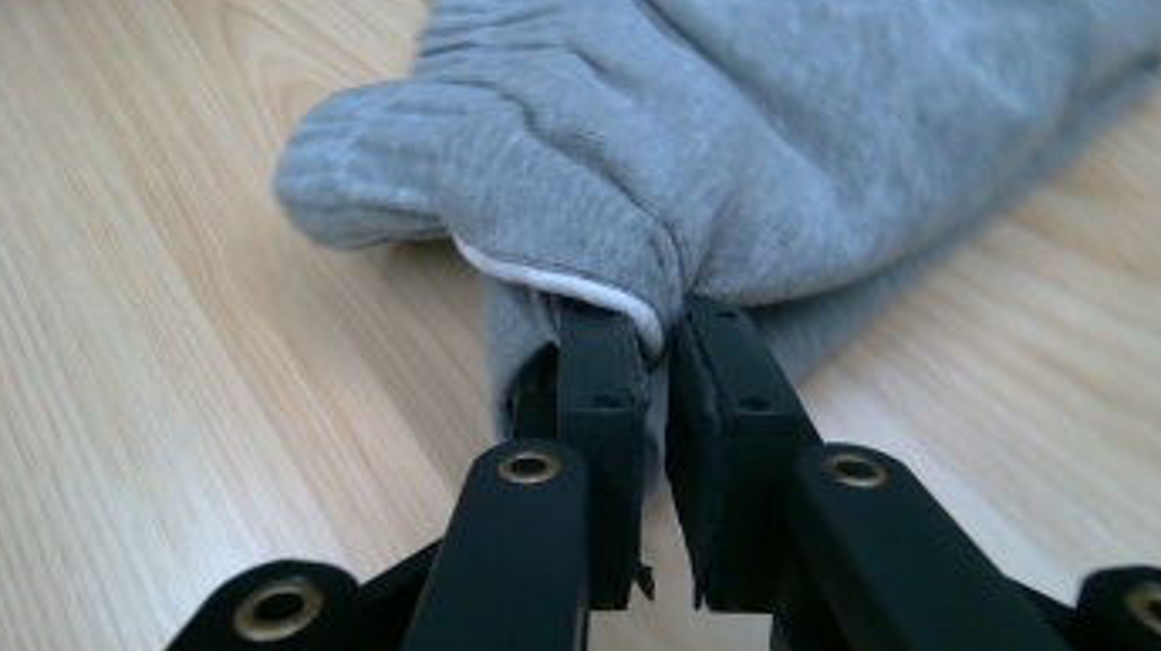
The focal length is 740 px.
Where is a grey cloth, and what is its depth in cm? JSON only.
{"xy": [723, 112], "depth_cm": 13.9}
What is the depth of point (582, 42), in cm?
15.2
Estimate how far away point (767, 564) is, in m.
0.079
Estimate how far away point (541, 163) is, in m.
0.119
